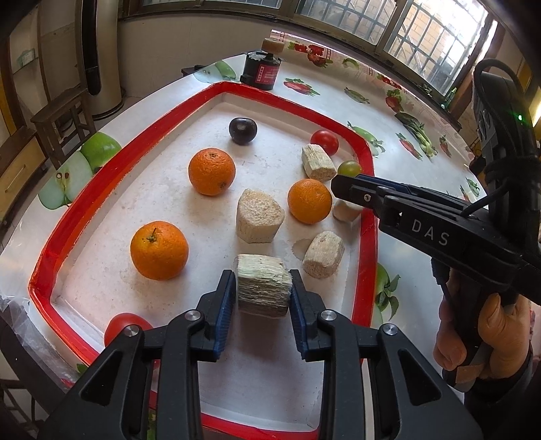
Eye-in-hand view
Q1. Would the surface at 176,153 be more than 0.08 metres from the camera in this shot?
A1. Yep.

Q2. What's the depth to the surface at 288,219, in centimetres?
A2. Roughly 16.8 centimetres from the viewpoint.

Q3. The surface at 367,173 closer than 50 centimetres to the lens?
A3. Yep.

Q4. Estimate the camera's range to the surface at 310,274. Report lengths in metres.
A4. Close to 0.145 metres.

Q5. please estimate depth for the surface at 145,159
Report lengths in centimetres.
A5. Roughly 15.8 centimetres.

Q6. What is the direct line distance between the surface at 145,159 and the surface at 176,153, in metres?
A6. It's about 0.032 metres.

